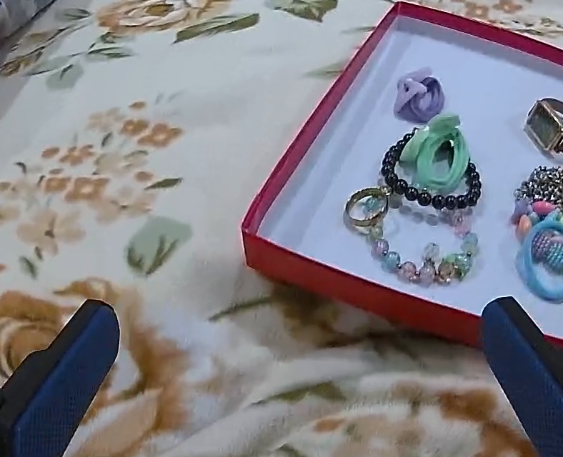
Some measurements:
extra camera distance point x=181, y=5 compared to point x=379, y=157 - 0.194 meters
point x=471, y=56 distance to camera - 0.343 meters
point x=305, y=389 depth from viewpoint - 0.182 meters
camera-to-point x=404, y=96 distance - 0.286 meters
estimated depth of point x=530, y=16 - 0.401 meters
